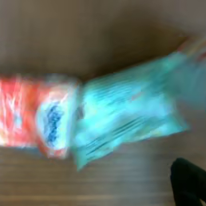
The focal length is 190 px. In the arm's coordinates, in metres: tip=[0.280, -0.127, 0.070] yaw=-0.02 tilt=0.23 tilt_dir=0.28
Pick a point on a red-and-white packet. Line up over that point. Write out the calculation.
Red-and-white packet: at (16, 117)
Spot straight below the gripper: (62, 124)
Gap right in the image ≈ -0.032 m
Gap up in the image ≈ 0.006 m
Image right, in the arm's axes = (cos(yaw), sin(yaw)) = (cos(-0.02), sin(-0.02)) = (1.000, -0.020)
Image up, in the arm's axes = (-sin(yaw), cos(yaw)) = (0.020, 1.000)
Move = gap right * image right + gap up * image up = -0.032 * (1.000, -0.020) + 0.006 * (0.020, 1.000) = (-0.032, 0.007) m
Target = tip + move = (0.280, -0.127) + (-0.032, 0.007) = (0.248, -0.120) m
Distance to move = sqrt((-0.032)^2 + 0.007^2) = 0.033 m
Already lined up (within 0.02 m)? 0.033 >= 0.02, so no
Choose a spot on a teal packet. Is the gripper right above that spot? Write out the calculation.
Teal packet: at (128, 115)
Spot straight below the gripper: (62, 124)
Gap right in the image ≈ 0.062 m
Gap up in the image ≈ -0.005 m (measured in the arm's xy plane; from this camera angle, the point appears above the landing spot)
Image right, in the arm's axes = (cos(yaw), sin(yaw)) = (cos(-0.02), sin(-0.02)) = (1.000, -0.020)
Image up, in the arm's axes = (-sin(yaw), cos(yaw)) = (0.020, 1.000)
Move = gap right * image right + gap up * image up = 0.062 * (1.000, -0.020) + (-0.005) * (0.020, 1.000) = (0.062, -0.006) m
Target = tip + move = (0.280, -0.127) + (0.062, -0.006) = (0.342, -0.133) m
Distance to move = sqrt(0.062^2 + (-0.006)^2) = 0.062 m
Lined up (within 0.02 m)? 0.062 >= 0.02, so no
